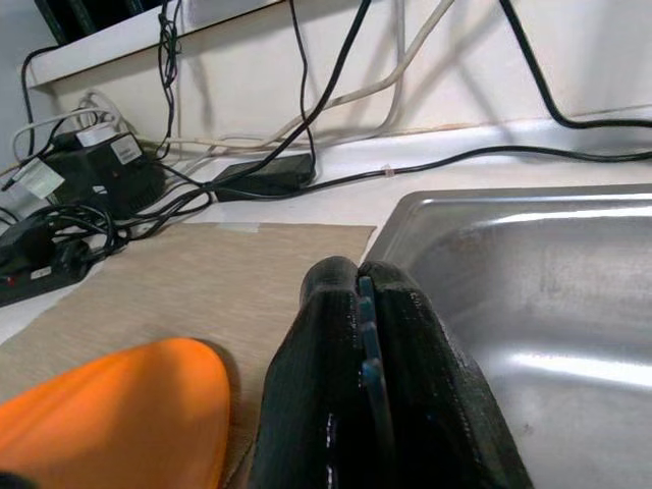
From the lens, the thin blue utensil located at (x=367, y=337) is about 7 cm away.
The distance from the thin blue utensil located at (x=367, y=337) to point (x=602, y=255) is 36 cm.
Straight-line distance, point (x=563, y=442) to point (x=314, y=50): 47 cm.
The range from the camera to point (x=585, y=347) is 39 cm.
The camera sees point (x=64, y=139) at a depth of 62 cm.
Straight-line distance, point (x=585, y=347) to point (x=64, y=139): 75 cm.
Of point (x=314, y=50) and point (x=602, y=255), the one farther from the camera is point (x=314, y=50).
